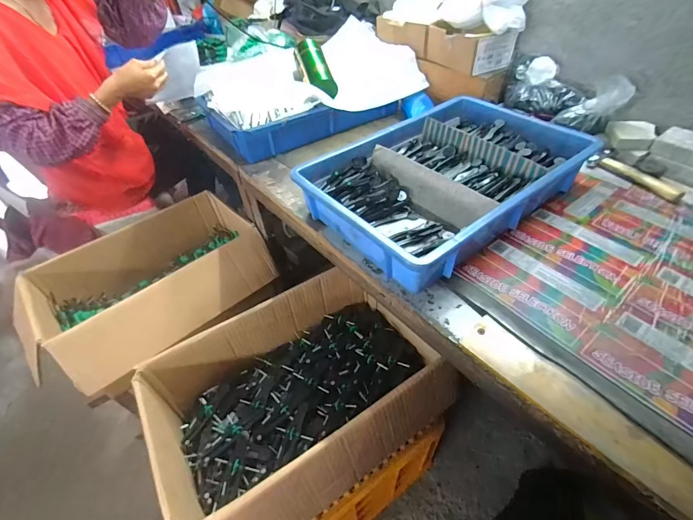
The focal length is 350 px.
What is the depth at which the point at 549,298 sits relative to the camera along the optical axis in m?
0.457

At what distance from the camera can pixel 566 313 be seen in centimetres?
44.0

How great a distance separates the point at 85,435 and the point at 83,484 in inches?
4.90

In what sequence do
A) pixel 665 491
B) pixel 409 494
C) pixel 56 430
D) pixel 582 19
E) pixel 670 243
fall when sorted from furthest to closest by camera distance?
pixel 56 430, pixel 409 494, pixel 582 19, pixel 670 243, pixel 665 491

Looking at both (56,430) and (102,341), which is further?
(56,430)

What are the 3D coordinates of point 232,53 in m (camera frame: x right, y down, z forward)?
(-0.341, -0.619, 1.056)

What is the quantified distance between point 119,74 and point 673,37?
1092 mm

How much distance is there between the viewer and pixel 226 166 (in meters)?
0.803

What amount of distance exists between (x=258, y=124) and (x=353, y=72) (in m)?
0.325

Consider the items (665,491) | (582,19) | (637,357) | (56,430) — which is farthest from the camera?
(56,430)

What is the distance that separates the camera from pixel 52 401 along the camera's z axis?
104.3cm

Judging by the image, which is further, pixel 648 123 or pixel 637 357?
pixel 648 123

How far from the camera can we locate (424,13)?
853mm

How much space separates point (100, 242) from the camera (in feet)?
2.868

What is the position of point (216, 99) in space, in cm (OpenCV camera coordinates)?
(-27.8, -34.3, 75.1)

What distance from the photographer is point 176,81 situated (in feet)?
3.045

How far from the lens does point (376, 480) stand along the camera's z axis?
0.664m

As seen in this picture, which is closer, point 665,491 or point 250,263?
point 665,491

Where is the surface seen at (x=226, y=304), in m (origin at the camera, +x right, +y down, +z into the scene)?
(-0.273, 0.102, 0.803)

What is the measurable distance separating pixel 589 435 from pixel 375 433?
27.6cm

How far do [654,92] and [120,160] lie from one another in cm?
122.4

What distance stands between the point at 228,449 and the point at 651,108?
1001mm

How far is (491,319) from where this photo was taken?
432 mm
